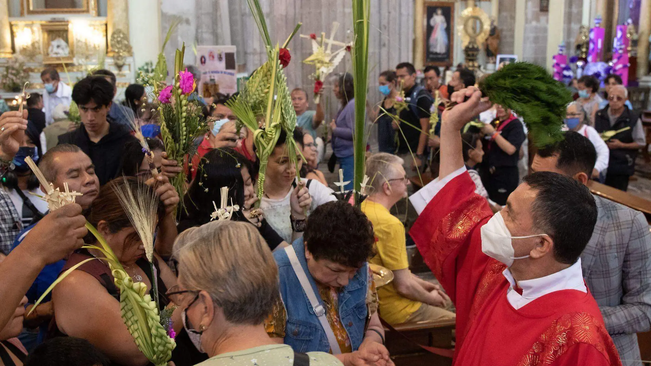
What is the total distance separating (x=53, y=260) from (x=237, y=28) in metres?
7.93

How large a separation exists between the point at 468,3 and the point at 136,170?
19121mm

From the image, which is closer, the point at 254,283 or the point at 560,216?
the point at 254,283

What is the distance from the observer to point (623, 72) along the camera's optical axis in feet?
51.1

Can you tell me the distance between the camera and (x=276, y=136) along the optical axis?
8.56ft

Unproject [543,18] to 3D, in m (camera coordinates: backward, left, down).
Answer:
(-19.73, -7.02, -5.29)

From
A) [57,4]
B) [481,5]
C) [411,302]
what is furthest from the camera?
[481,5]

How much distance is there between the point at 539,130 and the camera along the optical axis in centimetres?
209

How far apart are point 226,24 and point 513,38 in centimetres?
1375

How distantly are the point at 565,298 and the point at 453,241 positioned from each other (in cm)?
61

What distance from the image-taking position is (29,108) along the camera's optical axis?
6918 millimetres

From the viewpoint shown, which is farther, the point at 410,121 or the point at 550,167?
the point at 410,121

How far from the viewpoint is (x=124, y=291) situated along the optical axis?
1684 mm

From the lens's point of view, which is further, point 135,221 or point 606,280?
point 606,280

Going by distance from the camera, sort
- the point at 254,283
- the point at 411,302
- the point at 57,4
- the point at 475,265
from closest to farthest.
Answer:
the point at 254,283 → the point at 475,265 → the point at 411,302 → the point at 57,4

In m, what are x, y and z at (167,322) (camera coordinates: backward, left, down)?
(-1.84, 0.47, 0.42)

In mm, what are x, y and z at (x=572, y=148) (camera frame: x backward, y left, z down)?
(-2729, -1096, -155)

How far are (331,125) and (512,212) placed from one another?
15.6 feet

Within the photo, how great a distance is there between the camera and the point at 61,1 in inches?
495

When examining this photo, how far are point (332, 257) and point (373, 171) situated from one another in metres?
1.34

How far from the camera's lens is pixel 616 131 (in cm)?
734

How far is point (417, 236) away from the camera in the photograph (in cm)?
261

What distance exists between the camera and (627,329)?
2.49m
